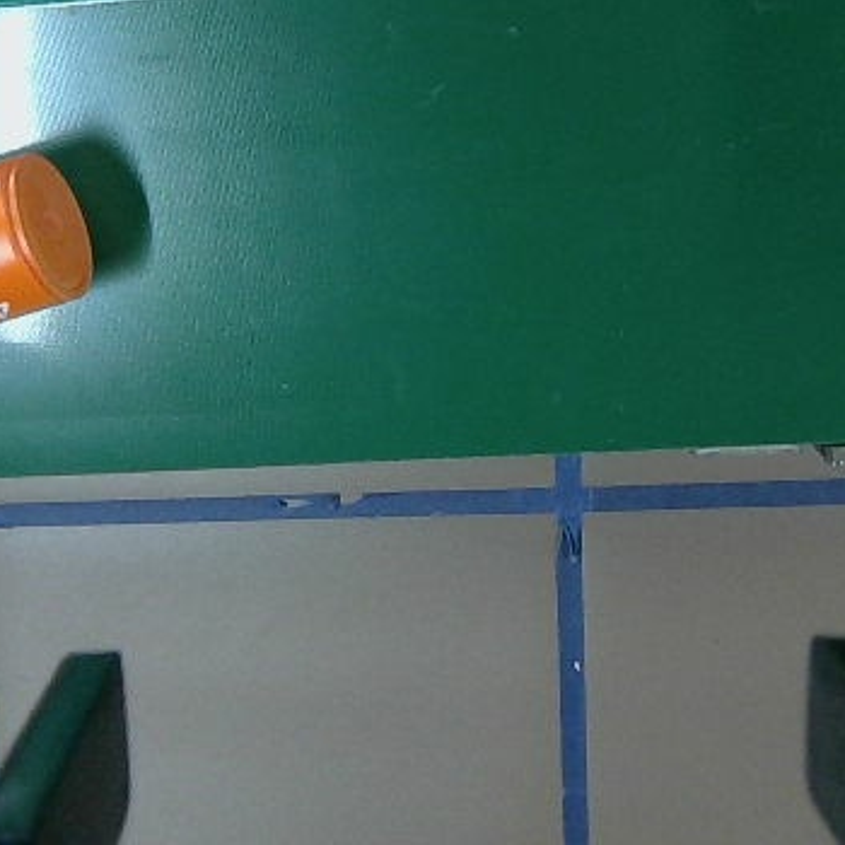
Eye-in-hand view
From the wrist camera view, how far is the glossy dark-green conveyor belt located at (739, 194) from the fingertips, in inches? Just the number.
8.3

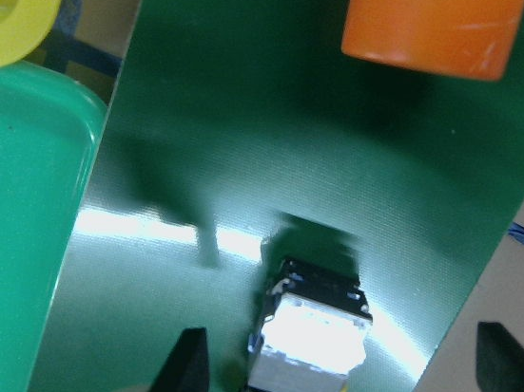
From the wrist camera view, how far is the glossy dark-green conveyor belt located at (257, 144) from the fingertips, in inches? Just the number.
2.9

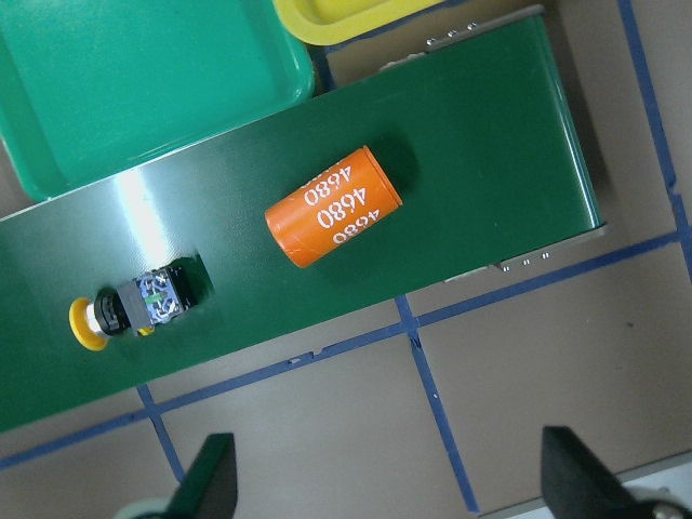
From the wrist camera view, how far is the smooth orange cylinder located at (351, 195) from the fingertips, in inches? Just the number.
7.2

